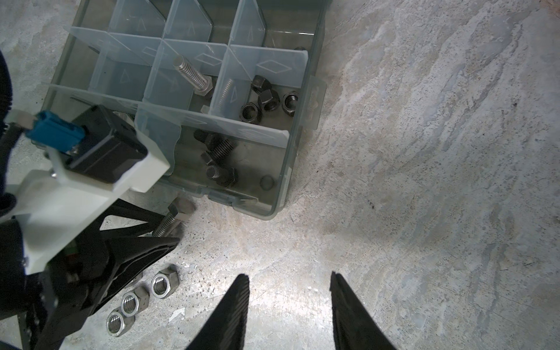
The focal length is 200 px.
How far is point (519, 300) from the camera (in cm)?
15.6
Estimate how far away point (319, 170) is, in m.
0.20
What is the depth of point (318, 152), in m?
0.20
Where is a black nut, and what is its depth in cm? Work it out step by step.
Pixel: (269, 99)
Edge pixels: (258, 103), (279, 98)
Apparent size = sqrt((279 - 258)^2 + (103 - 98)^2) = 22 px
Actual size ≈ 2.2 cm
Distance from the camera = focal length * actual size / apparent size = 200 * 2.2 / 22 = 20.0 cm
